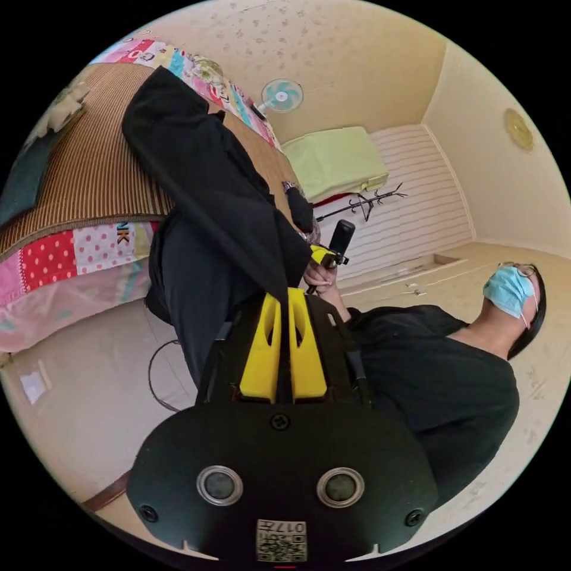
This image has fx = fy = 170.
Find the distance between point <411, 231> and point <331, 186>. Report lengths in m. 1.5 m
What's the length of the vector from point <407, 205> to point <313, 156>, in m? 1.6 m
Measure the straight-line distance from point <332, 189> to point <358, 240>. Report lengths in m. 0.9 m
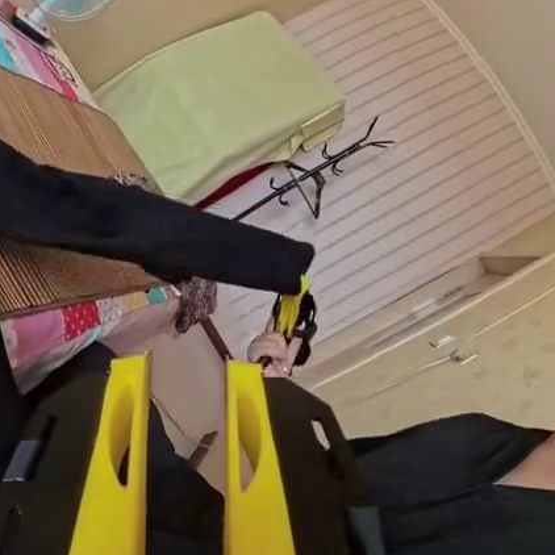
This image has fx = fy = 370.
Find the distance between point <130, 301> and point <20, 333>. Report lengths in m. 0.4 m
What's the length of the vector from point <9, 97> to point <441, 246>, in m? 2.7 m
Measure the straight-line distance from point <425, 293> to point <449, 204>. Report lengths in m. 0.7 m
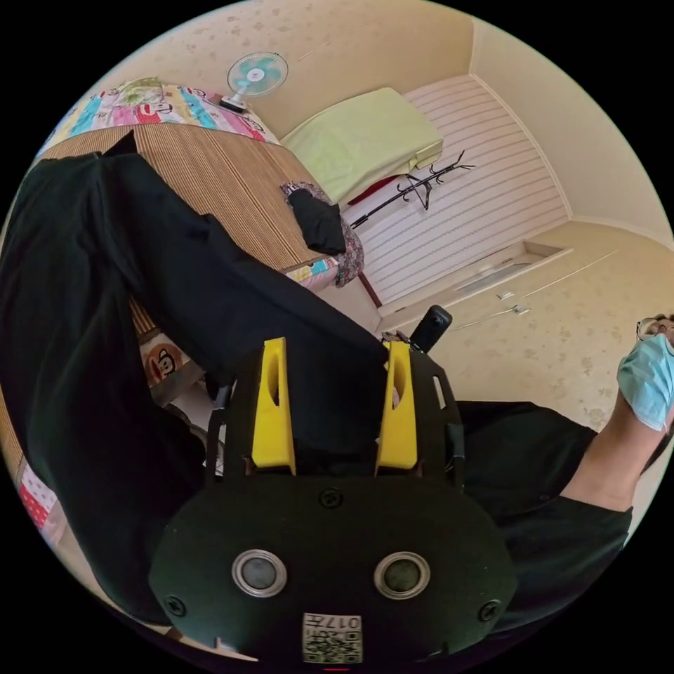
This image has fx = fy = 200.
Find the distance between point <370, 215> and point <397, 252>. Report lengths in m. 0.6 m
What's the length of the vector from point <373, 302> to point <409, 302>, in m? 0.5 m
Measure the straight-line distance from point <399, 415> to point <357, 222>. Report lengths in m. 2.5 m
